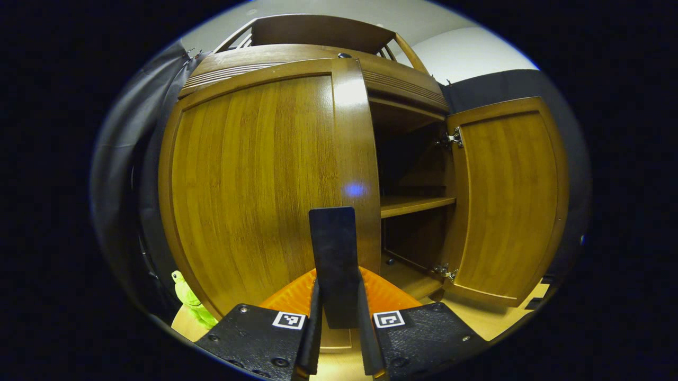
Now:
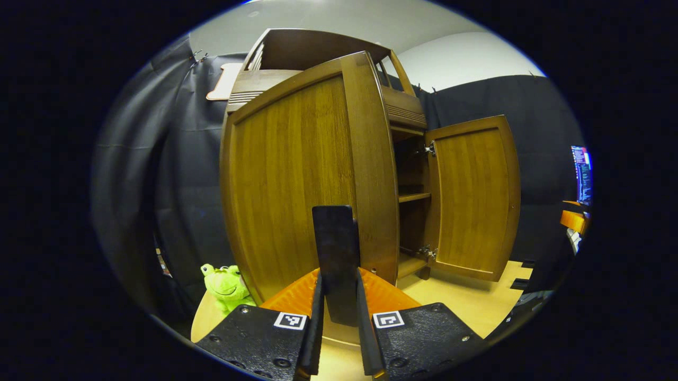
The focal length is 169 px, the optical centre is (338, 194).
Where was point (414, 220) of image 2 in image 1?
[430, 232]
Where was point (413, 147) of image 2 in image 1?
[433, 136]
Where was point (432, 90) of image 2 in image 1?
[447, 82]
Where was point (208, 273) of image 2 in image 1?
[178, 280]
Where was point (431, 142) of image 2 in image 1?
[456, 129]
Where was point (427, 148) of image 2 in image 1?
[450, 137]
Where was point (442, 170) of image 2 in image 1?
[472, 167]
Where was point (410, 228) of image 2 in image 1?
[425, 241]
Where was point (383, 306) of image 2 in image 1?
on the gripper
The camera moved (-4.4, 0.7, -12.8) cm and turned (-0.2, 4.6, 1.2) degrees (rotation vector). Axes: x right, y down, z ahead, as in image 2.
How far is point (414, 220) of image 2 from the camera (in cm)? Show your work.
Match in image 1: (430, 232)
Lens distortion: too large to triangulate
Estimated depth ~ 55.3 cm
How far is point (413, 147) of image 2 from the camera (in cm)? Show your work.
Match in image 1: (433, 136)
Lens distortion: too large to triangulate
Estimated depth ~ 49.7 cm
